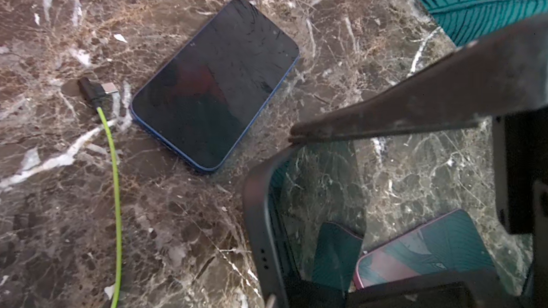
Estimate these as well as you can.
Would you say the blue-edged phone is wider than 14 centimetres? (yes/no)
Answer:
No
